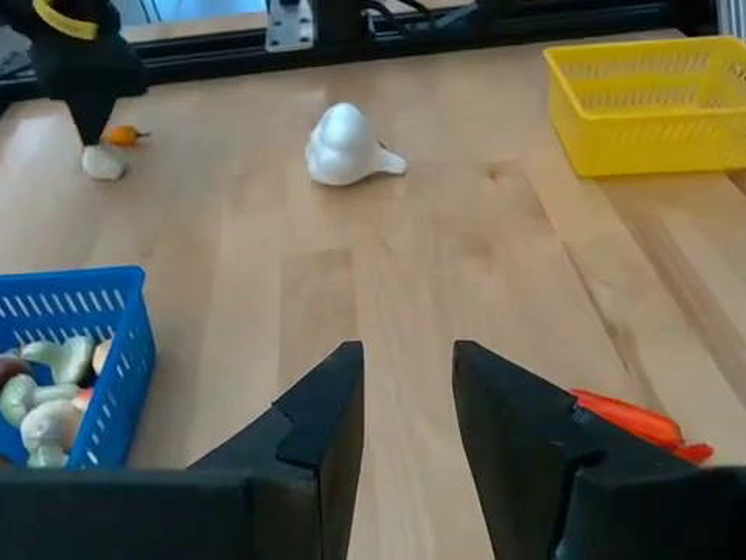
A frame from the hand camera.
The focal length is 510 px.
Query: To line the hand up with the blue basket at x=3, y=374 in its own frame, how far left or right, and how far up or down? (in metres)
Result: 0.202 m left / 0.080 m down
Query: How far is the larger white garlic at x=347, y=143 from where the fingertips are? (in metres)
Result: approx. 0.277 m
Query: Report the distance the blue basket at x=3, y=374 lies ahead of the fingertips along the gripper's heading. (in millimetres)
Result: approx. 136 mm
